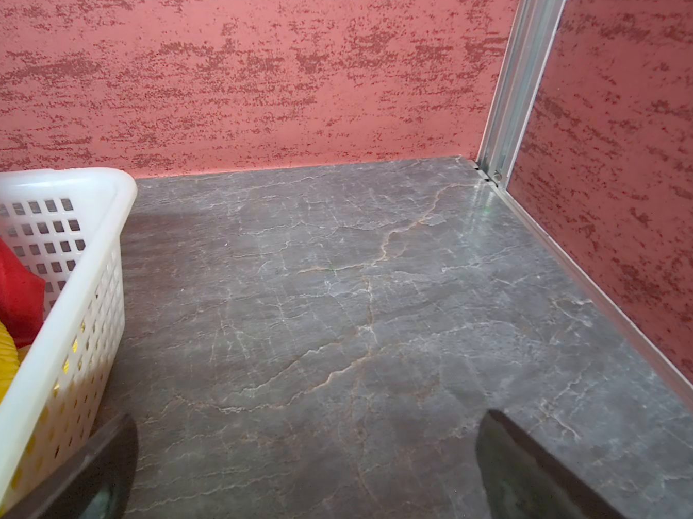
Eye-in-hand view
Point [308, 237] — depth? 340 millimeters
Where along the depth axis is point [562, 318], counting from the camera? 277 millimeters
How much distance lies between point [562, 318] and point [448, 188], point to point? 177 millimeters
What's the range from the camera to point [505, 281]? 302 millimeters
